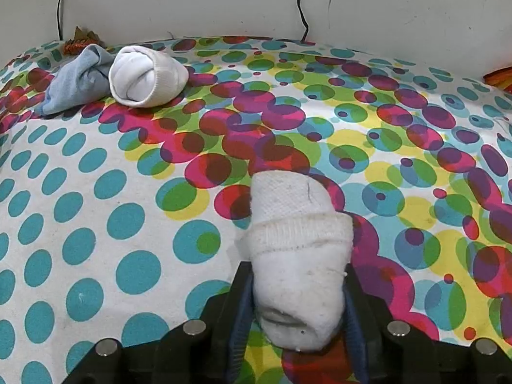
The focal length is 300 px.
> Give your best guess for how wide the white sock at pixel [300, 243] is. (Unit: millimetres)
35 mm
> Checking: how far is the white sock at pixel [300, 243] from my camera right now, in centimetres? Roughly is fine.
11 cm
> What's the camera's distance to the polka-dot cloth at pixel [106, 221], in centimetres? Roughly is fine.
14 cm
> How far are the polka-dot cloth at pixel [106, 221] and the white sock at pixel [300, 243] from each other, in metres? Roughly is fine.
0.11 m
